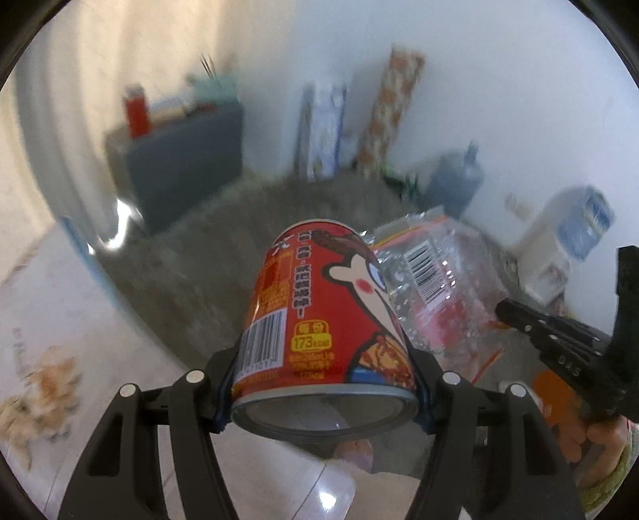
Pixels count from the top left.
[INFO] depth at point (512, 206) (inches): 41.4
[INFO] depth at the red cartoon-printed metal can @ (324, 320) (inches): 3.0
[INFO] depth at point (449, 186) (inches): 42.3
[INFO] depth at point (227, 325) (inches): 26.9
